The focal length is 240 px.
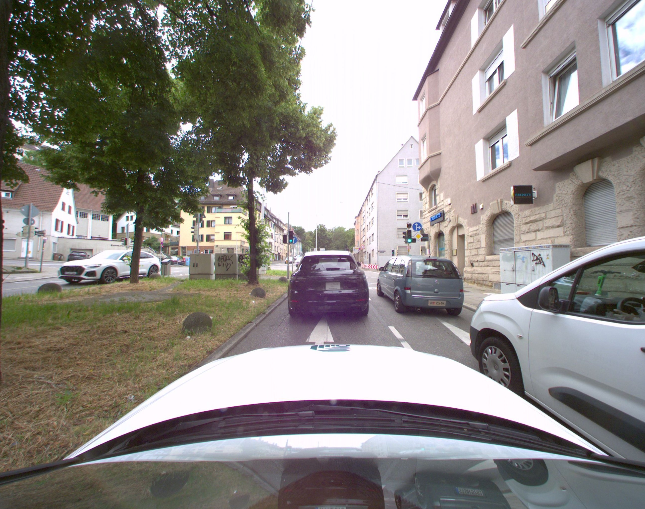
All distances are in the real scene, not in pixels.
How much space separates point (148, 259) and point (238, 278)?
6112 mm

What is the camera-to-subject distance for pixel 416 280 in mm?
6132

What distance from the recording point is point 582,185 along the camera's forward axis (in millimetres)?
6621

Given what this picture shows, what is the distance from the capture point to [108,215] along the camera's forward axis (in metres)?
8.94

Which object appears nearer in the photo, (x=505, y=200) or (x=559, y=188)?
(x=559, y=188)

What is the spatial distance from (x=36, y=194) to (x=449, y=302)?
1939 inches

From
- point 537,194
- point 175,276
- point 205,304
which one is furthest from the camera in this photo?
point 175,276

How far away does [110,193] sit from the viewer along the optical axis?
29.0 feet

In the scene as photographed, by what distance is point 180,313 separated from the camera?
5236mm

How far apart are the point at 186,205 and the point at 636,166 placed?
44.0 feet

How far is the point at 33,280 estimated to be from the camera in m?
12.8

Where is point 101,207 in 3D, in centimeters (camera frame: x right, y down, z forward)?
(-803, -160, 860)

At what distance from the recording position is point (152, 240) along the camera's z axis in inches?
2387

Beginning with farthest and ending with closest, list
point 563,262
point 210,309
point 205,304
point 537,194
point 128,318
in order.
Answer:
point 537,194 → point 205,304 → point 210,309 → point 128,318 → point 563,262

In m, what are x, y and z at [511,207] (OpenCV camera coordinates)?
(6.99, -1.70, 9.16)

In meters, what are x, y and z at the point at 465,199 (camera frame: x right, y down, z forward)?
(7.07, -2.71, 12.28)

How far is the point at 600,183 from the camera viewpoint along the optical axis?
20.8 ft

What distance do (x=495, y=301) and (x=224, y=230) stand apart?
49.8 meters

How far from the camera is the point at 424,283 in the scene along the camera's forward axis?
20.1ft

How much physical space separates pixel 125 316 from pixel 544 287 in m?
6.44

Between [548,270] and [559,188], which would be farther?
[559,188]

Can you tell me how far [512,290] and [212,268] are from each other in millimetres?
12951

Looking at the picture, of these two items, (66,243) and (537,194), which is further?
(66,243)
